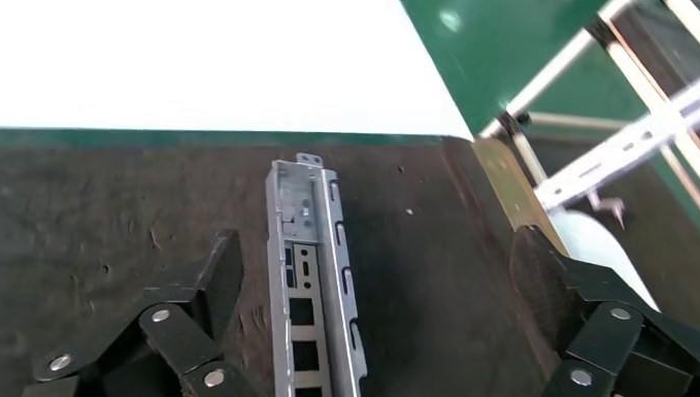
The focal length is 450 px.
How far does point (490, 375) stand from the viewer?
239 mm

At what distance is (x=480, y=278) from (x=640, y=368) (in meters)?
0.176

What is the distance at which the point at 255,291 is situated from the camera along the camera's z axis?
0.220m

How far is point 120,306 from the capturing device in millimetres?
188

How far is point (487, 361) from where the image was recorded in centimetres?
24.3

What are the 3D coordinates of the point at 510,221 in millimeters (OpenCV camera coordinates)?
(111, 16, 309)

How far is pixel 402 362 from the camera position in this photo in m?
0.223

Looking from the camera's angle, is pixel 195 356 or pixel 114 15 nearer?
pixel 195 356

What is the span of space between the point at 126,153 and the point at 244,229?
0.072m

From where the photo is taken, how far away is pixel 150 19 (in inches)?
13.69

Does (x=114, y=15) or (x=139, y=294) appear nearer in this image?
(x=139, y=294)

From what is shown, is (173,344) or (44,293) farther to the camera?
(44,293)

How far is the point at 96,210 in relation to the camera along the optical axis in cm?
20.7

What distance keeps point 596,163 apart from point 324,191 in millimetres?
313

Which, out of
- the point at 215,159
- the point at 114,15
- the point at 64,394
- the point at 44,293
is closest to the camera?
the point at 64,394

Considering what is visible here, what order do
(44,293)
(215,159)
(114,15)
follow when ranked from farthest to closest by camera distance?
(114,15), (215,159), (44,293)

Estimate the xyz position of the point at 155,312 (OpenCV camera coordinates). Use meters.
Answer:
(-0.047, 0.028, 0.107)

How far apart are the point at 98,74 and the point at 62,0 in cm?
6.1

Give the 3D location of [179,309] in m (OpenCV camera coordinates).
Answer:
(-0.041, 0.027, 0.107)

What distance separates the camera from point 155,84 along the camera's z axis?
0.321m

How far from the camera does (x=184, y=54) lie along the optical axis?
351 mm

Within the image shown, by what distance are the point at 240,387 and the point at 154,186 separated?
16.9 cm

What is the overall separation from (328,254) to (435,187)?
0.116 metres
